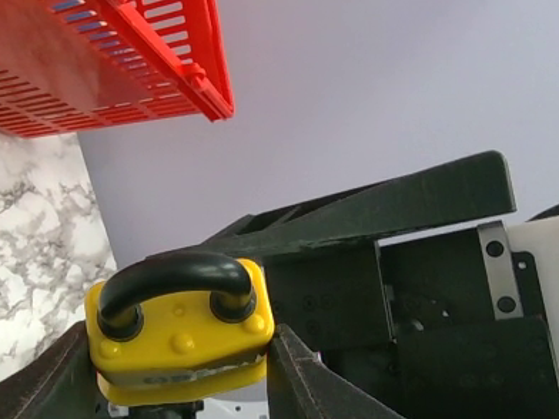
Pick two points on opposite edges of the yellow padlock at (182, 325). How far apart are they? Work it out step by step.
Physical size ~ 4.2 cm
Opposite edges: (90, 346), (269, 307)
Size in the image = sqrt((269 - 90)**2 + (346 - 307)**2) = 183 px
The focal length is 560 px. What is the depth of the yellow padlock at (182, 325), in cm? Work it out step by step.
Depth = focal length * physical size / size in the image = 560 * 4.2 / 183 = 12.9 cm
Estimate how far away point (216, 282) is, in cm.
11.4
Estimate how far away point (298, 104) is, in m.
0.74
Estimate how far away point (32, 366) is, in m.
0.11
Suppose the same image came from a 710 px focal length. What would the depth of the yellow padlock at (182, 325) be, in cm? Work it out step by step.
Depth = focal length * physical size / size in the image = 710 * 4.2 / 183 = 16.3 cm
